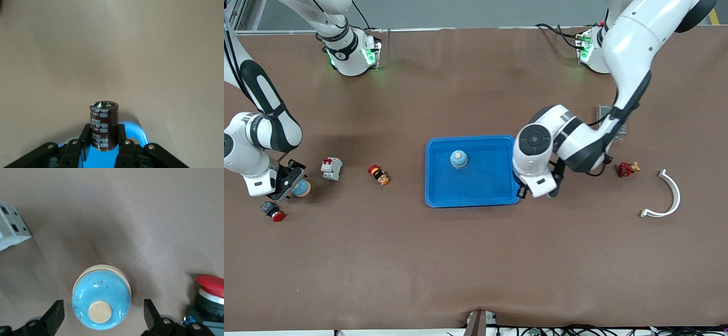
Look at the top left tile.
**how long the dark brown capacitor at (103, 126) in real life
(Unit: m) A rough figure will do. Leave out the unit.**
0.05

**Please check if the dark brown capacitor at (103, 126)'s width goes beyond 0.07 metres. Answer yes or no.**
no

